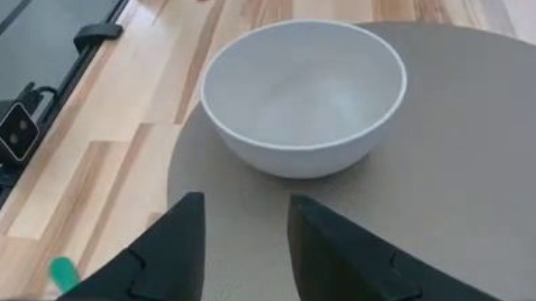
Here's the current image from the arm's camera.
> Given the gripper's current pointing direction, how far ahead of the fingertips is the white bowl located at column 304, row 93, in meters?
0.308 m more.
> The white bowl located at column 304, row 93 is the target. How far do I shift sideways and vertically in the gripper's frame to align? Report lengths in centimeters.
Aligning the claw with the white bowl located at column 304, row 93 in the gripper's frame takes 8.2 cm to the right and 5.3 cm down.
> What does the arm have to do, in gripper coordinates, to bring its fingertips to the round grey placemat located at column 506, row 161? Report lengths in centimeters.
It's 21.5 cm to the right, 7.8 cm down and 20.6 cm forward in the gripper's frame.
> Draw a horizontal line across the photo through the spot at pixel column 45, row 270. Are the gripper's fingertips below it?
No.
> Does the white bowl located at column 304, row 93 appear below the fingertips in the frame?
No.
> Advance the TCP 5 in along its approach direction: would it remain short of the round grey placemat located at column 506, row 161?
yes
